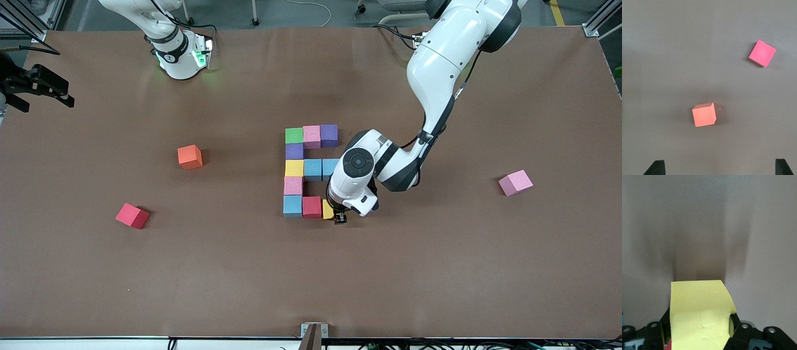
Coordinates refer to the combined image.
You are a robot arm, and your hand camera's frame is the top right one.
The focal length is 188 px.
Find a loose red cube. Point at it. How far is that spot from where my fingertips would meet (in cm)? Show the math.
Where the fingertips would meet: at (720, 162), depth: about 16.4 cm
Loose red cube: at (762, 53), depth: about 56.2 cm
Forward = object depth - fingertip depth = 56.2 - 16.4 = 39.8 cm
Right of the fingertips: about 10.0 cm
Down from the fingertips: about -18.3 cm
Distance = sqrt(forward^2 + right^2 + down^2) = sqrt(39.8^2 + 10.0^2 + (-18.3)^2) = 44.9 cm
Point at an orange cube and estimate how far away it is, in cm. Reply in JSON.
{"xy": [703, 114], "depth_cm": 59.5}
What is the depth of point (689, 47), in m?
0.621
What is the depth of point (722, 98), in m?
0.645
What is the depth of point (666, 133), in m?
0.671
